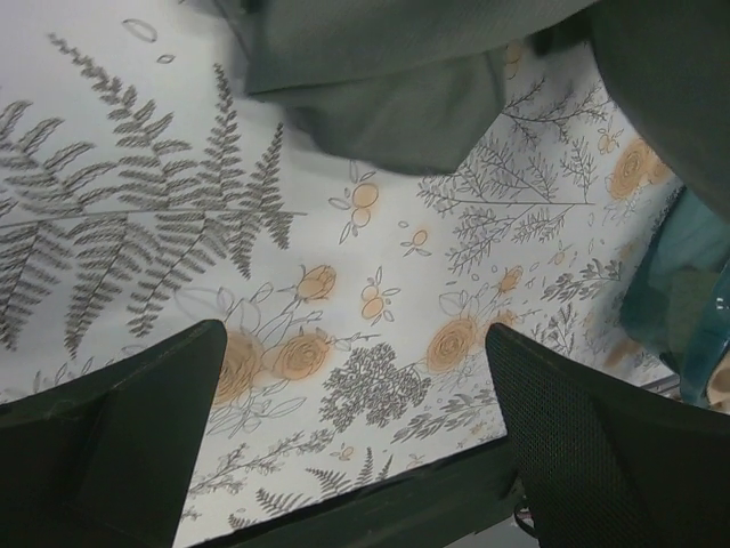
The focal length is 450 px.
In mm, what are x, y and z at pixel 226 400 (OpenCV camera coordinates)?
(-59, 55, 202)

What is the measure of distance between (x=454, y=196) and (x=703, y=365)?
246 mm

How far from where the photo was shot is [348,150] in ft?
0.517

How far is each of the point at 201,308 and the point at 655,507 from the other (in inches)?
6.03

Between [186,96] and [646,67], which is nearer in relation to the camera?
[186,96]

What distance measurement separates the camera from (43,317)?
0.145 metres

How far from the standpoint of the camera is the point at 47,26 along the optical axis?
0.375ft

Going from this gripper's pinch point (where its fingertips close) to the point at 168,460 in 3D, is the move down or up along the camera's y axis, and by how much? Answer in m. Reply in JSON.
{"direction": "down", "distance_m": 0.026}

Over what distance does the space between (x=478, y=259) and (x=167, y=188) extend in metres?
0.170

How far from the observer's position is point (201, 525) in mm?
231

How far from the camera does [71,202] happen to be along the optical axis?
13.5cm

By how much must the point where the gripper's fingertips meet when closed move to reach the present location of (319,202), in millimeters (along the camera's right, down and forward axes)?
(-13, -49, 32)

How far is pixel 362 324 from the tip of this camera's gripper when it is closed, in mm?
78

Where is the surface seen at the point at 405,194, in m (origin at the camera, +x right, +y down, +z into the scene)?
(0.022, -0.038, 0.203)

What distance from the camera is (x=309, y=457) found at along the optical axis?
0.253m

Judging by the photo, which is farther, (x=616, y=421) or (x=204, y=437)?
(x=204, y=437)

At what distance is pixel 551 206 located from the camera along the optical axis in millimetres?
268

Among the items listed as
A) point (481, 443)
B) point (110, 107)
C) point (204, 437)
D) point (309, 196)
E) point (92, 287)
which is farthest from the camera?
point (481, 443)

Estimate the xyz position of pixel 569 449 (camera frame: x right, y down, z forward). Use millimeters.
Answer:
(44, 35, 91)

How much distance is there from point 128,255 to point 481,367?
23.9cm

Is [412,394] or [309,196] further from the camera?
[412,394]

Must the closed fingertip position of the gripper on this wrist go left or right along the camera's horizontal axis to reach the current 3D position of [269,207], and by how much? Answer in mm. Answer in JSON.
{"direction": "left", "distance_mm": 32}

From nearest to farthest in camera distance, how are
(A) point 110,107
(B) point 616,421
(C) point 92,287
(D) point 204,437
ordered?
(B) point 616,421
(A) point 110,107
(C) point 92,287
(D) point 204,437

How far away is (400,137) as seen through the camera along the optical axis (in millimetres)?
160

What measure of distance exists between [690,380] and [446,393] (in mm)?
191

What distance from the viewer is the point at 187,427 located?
0.119m

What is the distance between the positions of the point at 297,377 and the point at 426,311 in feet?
0.262
